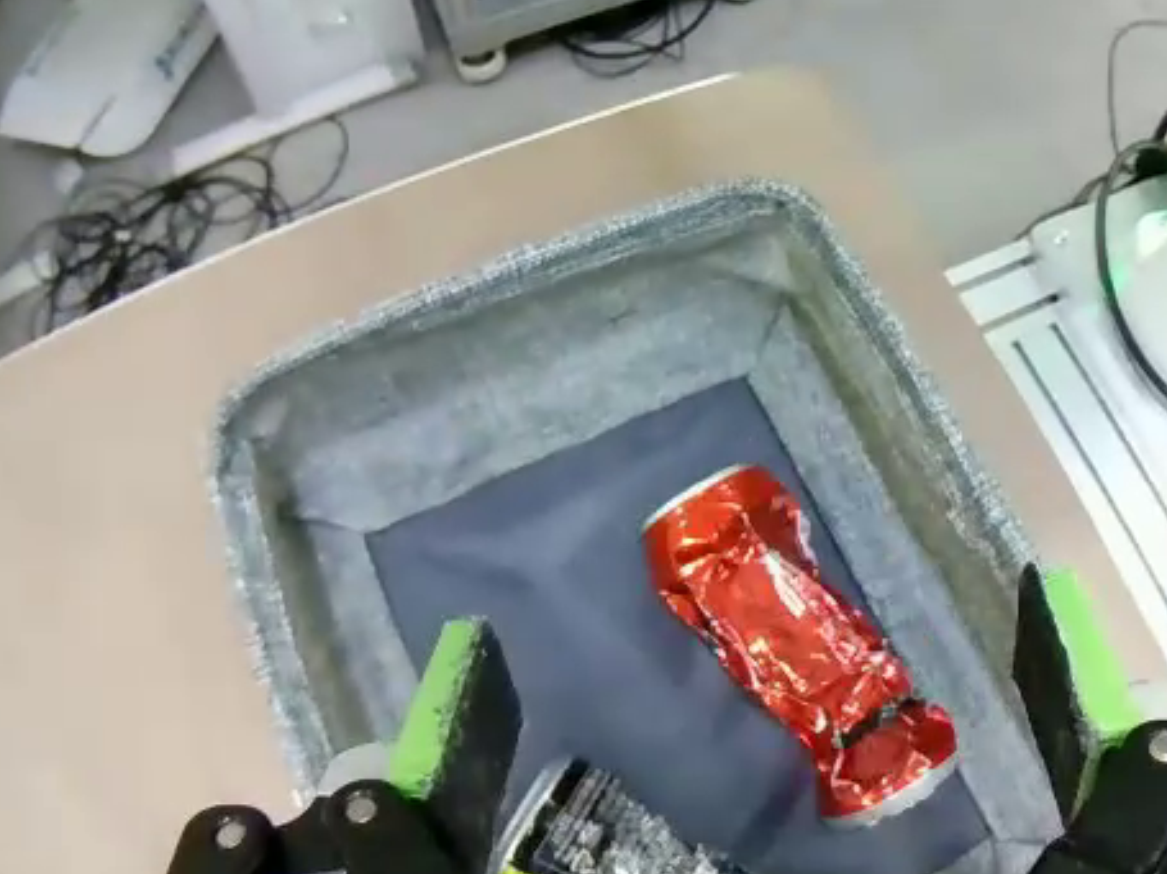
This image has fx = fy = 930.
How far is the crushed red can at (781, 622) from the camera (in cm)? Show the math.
Actual span ≈ 12.3 cm
Endpoints: (688, 490), (910, 805)
Apparent span = √((910 − 688)² + (805 − 490)²) = 385 px
Depth = focal length × actual span / apparent span = 930 × 12.3 / 385 = 29.7 cm
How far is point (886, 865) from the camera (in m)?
0.294
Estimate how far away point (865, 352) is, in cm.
31.0
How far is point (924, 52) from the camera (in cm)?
155.8
